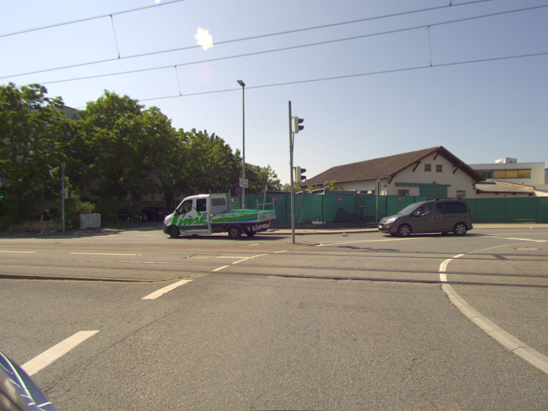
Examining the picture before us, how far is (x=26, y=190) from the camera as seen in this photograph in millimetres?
27120

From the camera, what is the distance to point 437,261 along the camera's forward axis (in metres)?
8.81

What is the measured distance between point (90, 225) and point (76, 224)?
99 cm

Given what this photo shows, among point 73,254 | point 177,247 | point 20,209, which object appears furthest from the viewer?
point 20,209

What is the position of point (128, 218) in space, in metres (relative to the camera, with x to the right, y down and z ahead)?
(-13.20, 1.10, 31.70)

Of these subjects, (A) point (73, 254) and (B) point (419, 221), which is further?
(B) point (419, 221)

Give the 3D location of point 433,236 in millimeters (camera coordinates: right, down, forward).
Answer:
(7957, 1499, 16764)

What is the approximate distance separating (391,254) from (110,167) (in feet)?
92.5

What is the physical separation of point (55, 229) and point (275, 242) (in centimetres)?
1820

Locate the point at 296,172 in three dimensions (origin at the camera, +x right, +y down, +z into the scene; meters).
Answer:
(0.87, -1.25, 13.06)

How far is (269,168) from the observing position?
74.8 metres

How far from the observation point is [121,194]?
107ft

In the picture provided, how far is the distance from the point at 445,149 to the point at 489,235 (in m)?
21.7

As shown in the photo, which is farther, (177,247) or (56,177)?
(56,177)

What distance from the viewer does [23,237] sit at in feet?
76.2

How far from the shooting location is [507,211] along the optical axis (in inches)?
953

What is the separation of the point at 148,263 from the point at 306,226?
12.7 meters

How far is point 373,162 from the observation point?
4488cm

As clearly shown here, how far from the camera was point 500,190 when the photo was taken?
152 feet

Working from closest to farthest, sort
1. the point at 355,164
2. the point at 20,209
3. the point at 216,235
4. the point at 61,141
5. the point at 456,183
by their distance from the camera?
1. the point at 216,235
2. the point at 20,209
3. the point at 61,141
4. the point at 456,183
5. the point at 355,164

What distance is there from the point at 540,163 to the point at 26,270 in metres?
92.6

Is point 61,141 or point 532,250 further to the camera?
point 61,141

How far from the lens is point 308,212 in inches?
852
